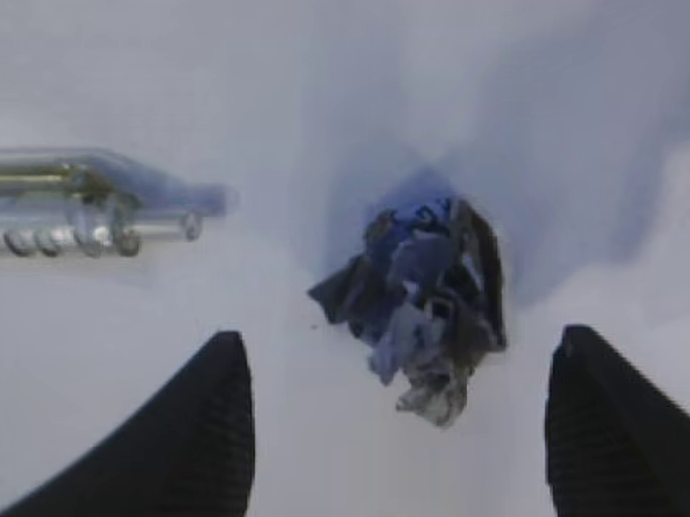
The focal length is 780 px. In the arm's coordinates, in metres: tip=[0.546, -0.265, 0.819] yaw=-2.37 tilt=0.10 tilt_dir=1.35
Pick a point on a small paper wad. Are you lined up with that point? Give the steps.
Small paper wad: at (418, 303)
Going straight down, the gripper lands at: (393, 351)
Error right in the image ~ 0.003 m
Error up in the image ~ 0.008 m
Image right, in the arm's axes = (cos(yaw), sin(yaw)) = (cos(-2.37), sin(-2.37)) = (-0.717, -0.697)
Image up, in the arm's axes = (-sin(yaw), cos(yaw)) = (0.697, -0.717)
Move = error right * image right + error up * image up = 0.003 * (-0.717, -0.697) + 0.008 * (0.697, -0.717) = (0.003, -0.008) m
Target = tip + move = (0.546, -0.265) + (0.003, -0.008) = (0.549, -0.273) m
Length of the move = sqrt(0.003**2 + (-0.008)**2) = 0.009 m
Lined up (within 0.02 m)? 0.009 < 0.02, so yes
